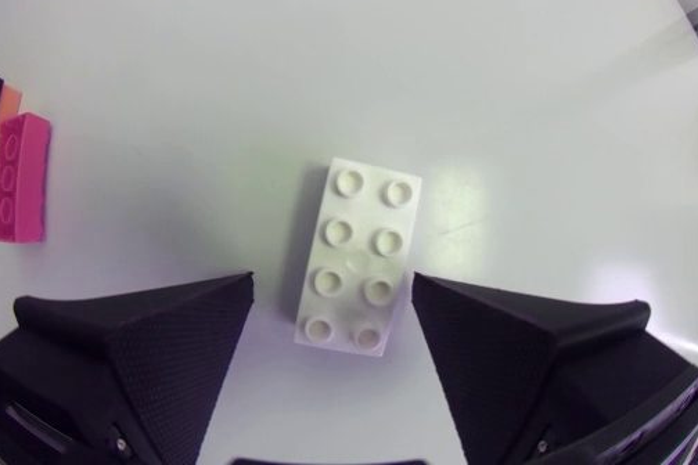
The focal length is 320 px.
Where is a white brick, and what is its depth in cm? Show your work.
Location: (359, 256)
Edges: (311, 249), (406, 269)
Span in the image = sqrt((406 - 311)^2 + (269 - 249)^2) = 97 px
Real span: about 3.3 cm
Distance = focal length * real span / span in the image = 320 * 3.3 / 97 = 10.9 cm
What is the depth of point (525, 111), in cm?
12.7
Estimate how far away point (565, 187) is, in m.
0.126
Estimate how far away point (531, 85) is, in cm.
12.8
